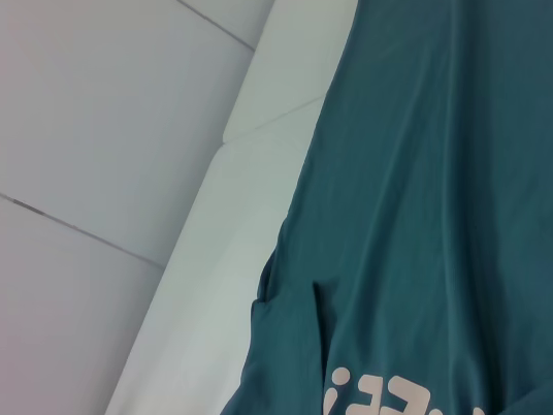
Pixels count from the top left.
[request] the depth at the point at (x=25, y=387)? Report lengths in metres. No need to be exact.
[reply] 0.93
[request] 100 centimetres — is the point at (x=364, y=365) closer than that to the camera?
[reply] yes
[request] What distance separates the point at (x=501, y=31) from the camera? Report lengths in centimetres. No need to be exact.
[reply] 47
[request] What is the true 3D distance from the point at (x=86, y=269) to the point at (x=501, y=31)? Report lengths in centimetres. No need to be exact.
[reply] 72
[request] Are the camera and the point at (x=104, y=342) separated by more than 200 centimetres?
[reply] no
